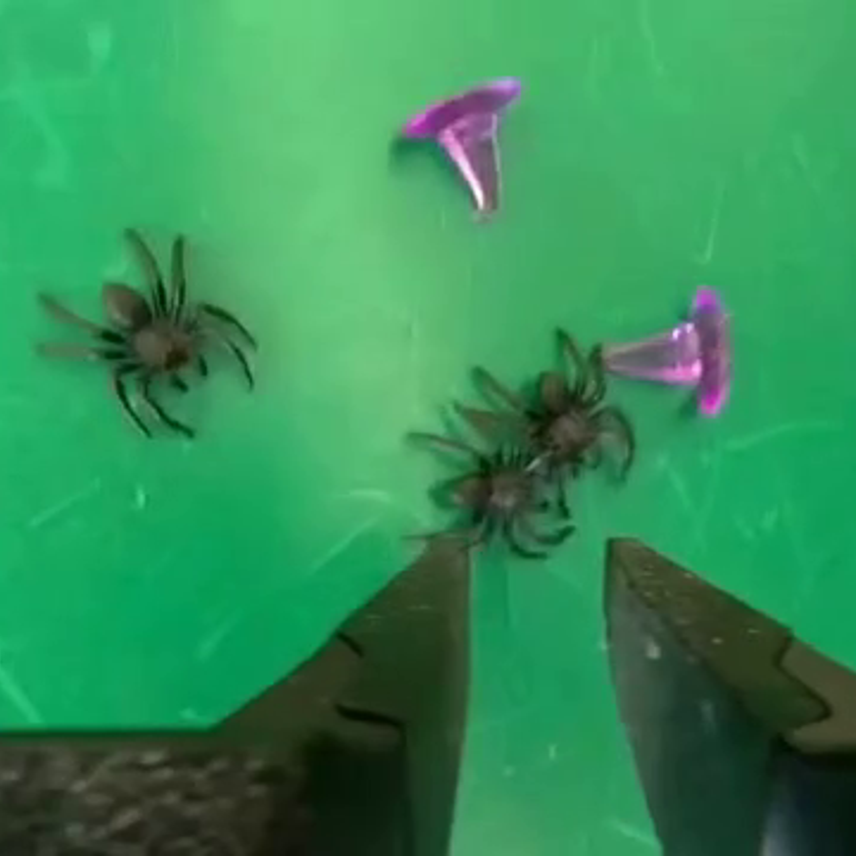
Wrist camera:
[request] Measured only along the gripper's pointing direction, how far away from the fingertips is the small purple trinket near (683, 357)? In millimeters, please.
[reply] About 53 mm along the axis.
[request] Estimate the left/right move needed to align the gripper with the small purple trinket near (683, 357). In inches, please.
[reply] Something like 1.3 in to the right.
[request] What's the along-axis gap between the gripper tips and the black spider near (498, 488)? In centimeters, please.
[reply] 3.2 cm or so.
